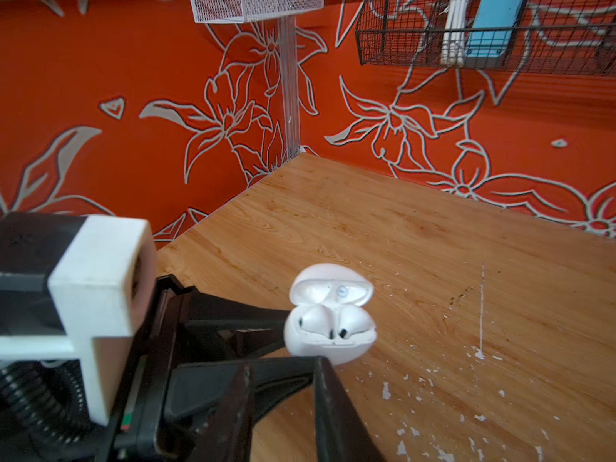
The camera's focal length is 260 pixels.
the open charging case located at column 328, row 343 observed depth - 13 centimeters
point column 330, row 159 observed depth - 81 centimeters
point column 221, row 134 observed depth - 64 centimeters
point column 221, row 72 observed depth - 58 centimeters
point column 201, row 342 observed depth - 15 centimeters
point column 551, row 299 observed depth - 44 centimeters
